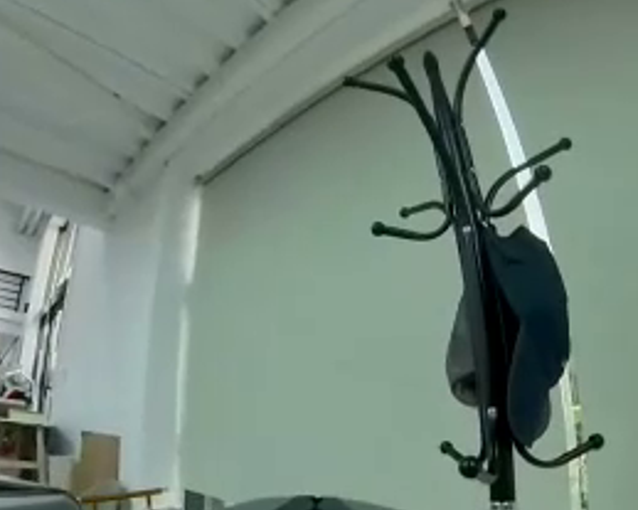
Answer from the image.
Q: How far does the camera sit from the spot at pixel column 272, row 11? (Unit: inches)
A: Approximately 66.6 in
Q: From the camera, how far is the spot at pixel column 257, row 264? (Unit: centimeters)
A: Approximately 168.0 cm
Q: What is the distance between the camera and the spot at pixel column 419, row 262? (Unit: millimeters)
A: Approximately 1126 mm
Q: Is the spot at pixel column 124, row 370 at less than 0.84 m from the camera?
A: No
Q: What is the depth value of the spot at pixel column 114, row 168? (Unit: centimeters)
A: Approximately 268.9 cm
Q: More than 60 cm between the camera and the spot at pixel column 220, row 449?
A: Yes
